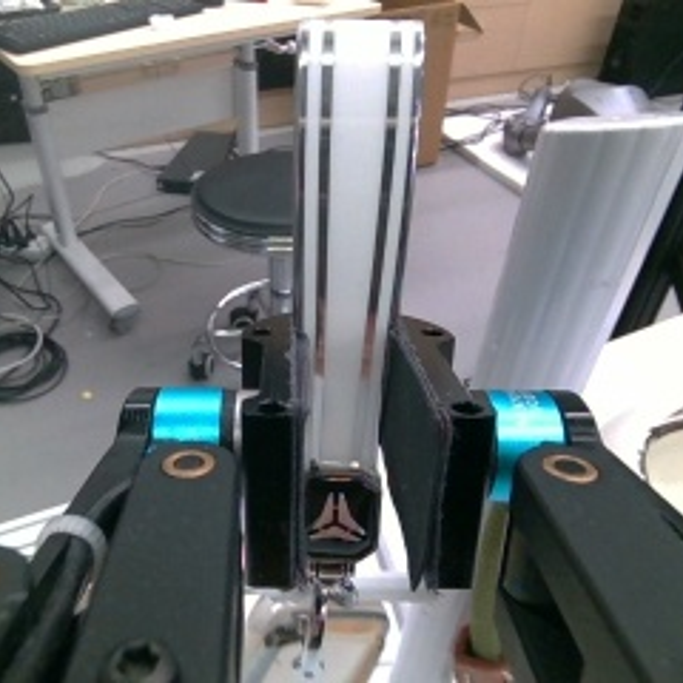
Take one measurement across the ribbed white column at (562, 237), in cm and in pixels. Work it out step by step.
Actual size ≈ 2.0 cm
Edges: (516, 217), (638, 271)
Size in pixels = √((638 - 516)² + (271 - 217)²) = 133 px
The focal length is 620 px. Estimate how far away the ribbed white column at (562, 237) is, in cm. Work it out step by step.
Depth = focal length × actual size / size in pixels = 620 × 2.0 / 133 = 9.3 cm
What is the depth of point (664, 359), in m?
0.467
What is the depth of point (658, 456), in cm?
23.4
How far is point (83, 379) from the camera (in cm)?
135.6
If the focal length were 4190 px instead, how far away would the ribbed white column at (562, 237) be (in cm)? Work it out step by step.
Depth = focal length × actual size / size in pixels = 4190 × 2.0 / 133 = 63.0 cm
